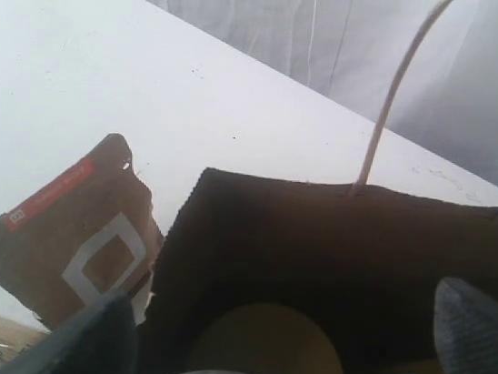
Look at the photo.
In the left-right direction, the tan jar lid at x=269, y=356 is displaced from the claw by 0.4 centimeters left.
Depth-wise, along the approach, the tan jar lid at x=269, y=356 lies in front of the fingers by 11.0 centimeters.
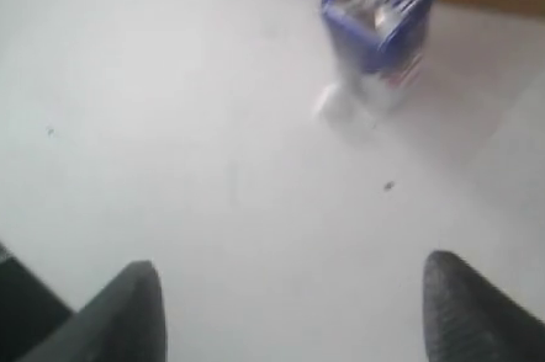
In the left-right direction, the carton at x=377, y=14 is displaced from the claw by 5.0 centimeters right.
Depth-wise, along the approach, the carton at x=377, y=14 lies in front of the fingers by 21.2 centimeters.
